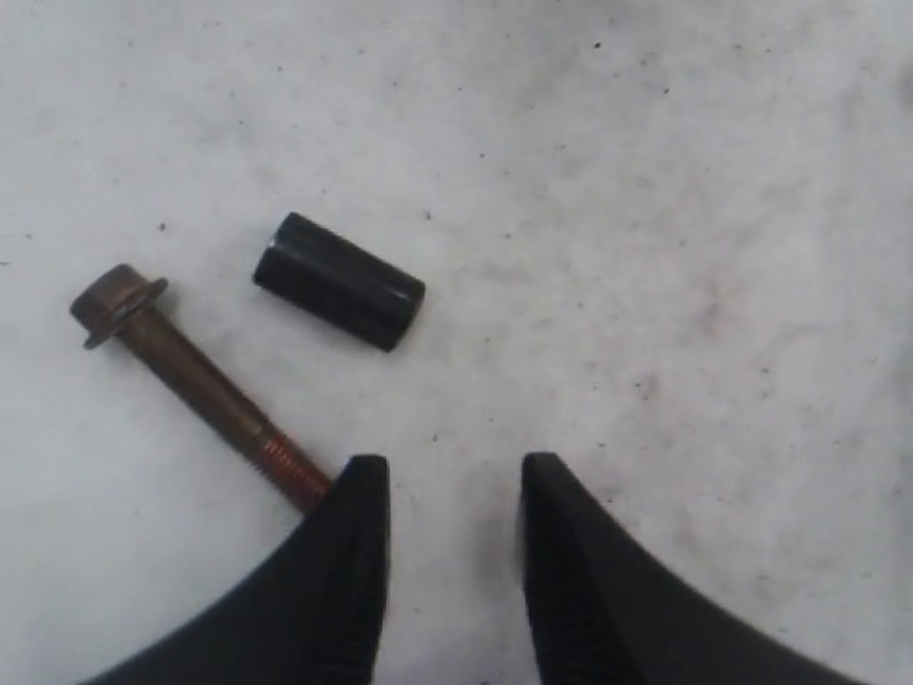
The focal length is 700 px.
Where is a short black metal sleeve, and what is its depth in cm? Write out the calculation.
Position in the image: (340, 280)
Edges: (270, 245), (412, 322)
Size in the image = √((412 - 270)² + (322 - 245)²) = 162 px
True size ≈ 3.3 cm
Distance = focal length × true size / size in the image = 700 × 3.3 / 162 = 14.3 cm
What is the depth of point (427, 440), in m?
0.165
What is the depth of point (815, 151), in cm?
17.8
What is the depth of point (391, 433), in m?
0.163
